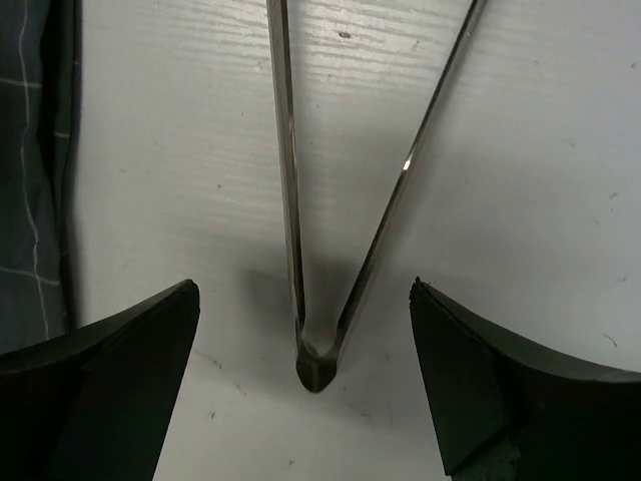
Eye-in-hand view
the spot at pixel (272, 133) camera distance: 158 millimeters
the spot at pixel (102, 225) observed depth: 179 millimeters
the spot at pixel (73, 208) depth (from camera): 178 millimeters
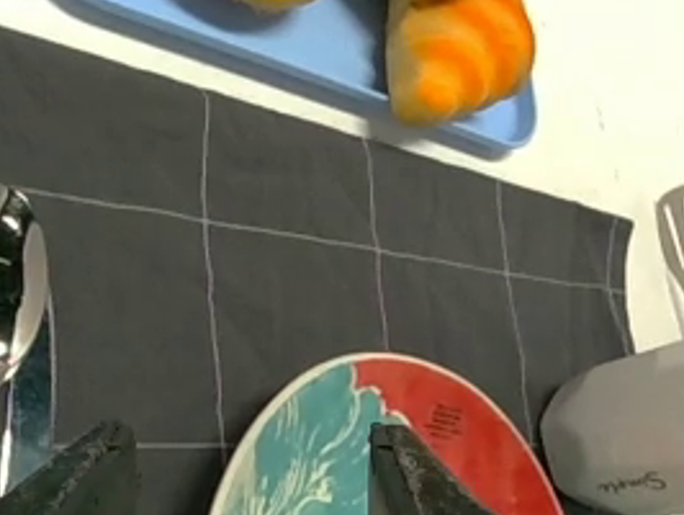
the spot at pixel (600, 318) camera distance: 577 millimeters
the spot at pixel (181, 243) observed depth: 379 millimeters
the spot at pixel (21, 338) depth (from camera): 307 millimeters
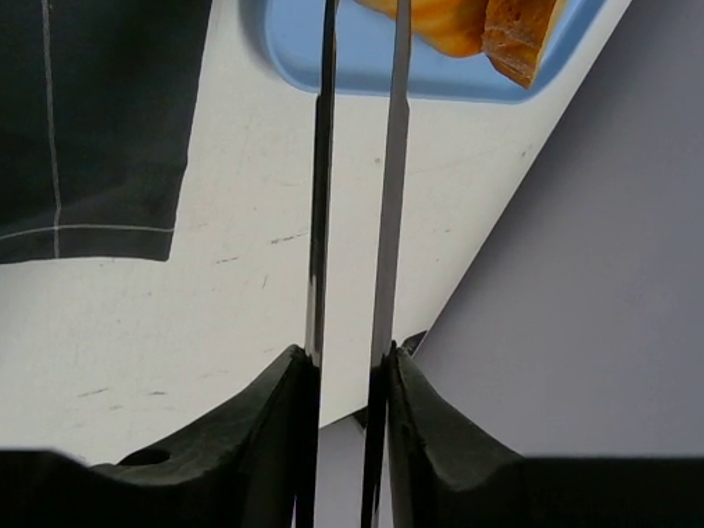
the spot at pixel (636, 136) camera distance: 404 millimeters
the spot at pixel (596, 236) observed depth: 435 millimeters
the spot at pixel (40, 231) depth (from camera): 209 millimeters
